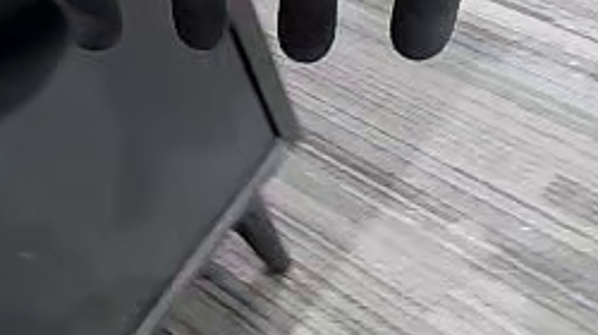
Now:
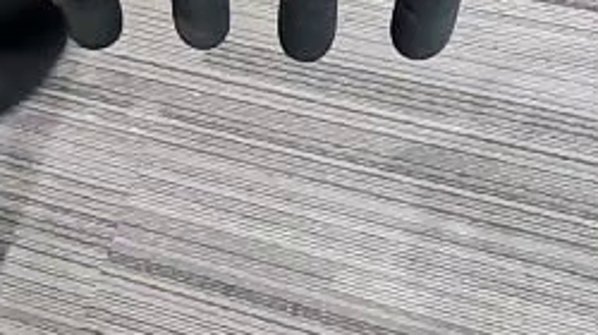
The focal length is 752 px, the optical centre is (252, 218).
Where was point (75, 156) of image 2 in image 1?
[385, 258]
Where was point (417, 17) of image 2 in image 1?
on the gripper
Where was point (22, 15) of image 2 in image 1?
on the gripper
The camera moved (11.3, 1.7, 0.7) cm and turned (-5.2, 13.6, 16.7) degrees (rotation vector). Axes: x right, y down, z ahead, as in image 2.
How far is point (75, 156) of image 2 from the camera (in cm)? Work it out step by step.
Match in image 1: (385, 258)
Lens distortion: small
With the camera's turn undone = (385, 258) rotated by (5.2, -13.6, -16.7) degrees = (203, 177)
Parallax in x = 203 - 75 = 128 px
Pixels from centre = 203 - 252 = -49 px
Depth = (focal length * move right - pixels from centre * move ahead) / parallax = (752 * 11.3 - (-49) * 0.7) / 128 = (8497.6 - (-34.3)) / 128 = 8531.9 / 128 = 66.7 cm
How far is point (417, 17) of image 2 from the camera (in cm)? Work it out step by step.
Match in image 1: it moves with the camera, so can't triangulate
Estimated depth: about 16.1 cm
